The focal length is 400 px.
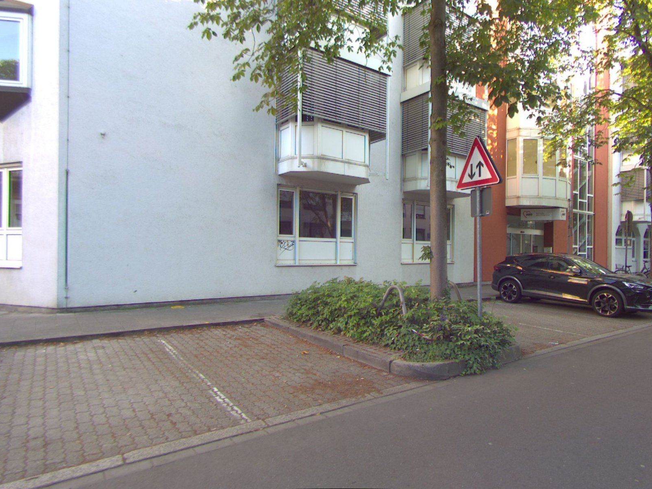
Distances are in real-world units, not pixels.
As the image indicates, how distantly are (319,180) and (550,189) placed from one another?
37.6 feet

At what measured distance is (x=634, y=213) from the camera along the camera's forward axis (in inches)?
918

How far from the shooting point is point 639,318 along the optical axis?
9.21 m

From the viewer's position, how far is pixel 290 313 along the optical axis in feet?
26.2

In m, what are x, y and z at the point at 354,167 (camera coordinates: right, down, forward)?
(0.79, -2.02, 10.92)

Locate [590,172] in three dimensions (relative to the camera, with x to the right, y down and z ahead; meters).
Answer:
(15.30, -4.01, 22.54)

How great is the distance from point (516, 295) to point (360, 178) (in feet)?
20.8

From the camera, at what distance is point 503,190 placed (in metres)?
17.4

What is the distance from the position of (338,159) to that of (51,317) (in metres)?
7.10

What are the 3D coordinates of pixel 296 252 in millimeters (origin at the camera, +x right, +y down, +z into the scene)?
(-813, 213, 11407)

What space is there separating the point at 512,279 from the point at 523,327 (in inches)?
182

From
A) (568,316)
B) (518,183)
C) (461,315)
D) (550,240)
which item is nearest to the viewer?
(461,315)

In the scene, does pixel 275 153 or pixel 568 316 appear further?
pixel 275 153

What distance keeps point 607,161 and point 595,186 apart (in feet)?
6.31

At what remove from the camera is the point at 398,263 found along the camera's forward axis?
532 inches

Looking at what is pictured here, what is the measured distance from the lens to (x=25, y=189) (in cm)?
850

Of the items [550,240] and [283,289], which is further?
[550,240]

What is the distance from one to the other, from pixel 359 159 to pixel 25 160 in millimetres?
7524

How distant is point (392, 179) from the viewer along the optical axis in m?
13.3

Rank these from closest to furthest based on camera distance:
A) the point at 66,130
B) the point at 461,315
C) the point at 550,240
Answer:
the point at 461,315, the point at 66,130, the point at 550,240

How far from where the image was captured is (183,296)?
31.4ft

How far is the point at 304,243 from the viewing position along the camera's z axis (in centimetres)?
1155

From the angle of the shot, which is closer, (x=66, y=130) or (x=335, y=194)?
(x=66, y=130)
